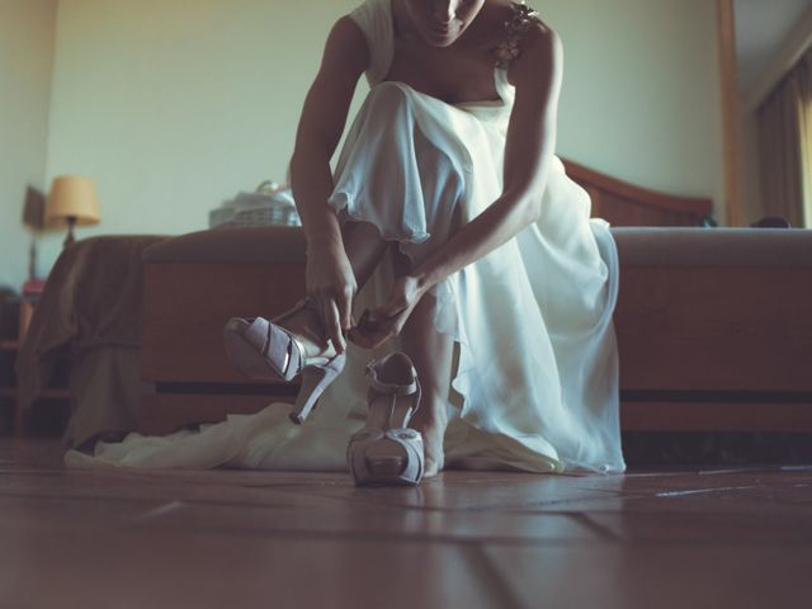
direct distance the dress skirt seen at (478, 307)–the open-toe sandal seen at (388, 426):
1.5 ft
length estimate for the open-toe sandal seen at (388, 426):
0.7 ft
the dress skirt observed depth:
8.5 ft
